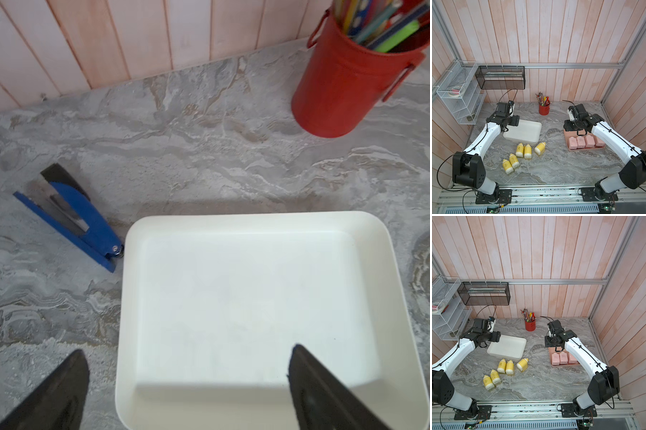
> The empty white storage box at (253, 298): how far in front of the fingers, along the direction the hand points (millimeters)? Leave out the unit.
136
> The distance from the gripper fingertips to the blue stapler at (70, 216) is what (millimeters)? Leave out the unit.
242
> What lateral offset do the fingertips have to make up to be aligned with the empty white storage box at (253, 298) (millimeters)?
right 71
